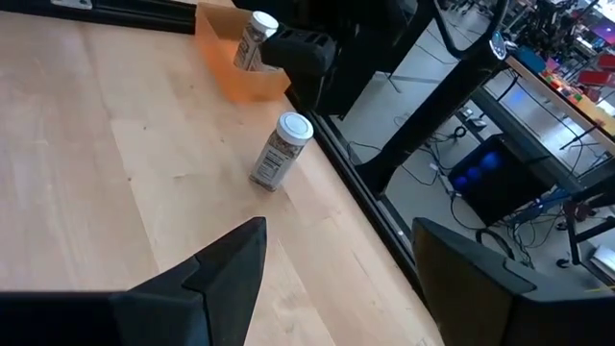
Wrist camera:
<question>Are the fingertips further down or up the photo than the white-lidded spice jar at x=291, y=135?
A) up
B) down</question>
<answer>B</answer>
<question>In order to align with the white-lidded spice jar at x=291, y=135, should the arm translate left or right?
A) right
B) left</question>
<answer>B</answer>
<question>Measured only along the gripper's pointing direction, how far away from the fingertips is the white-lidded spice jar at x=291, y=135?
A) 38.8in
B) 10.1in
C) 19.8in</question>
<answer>B</answer>
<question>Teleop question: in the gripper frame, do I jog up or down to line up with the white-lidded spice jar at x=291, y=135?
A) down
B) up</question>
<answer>A</answer>
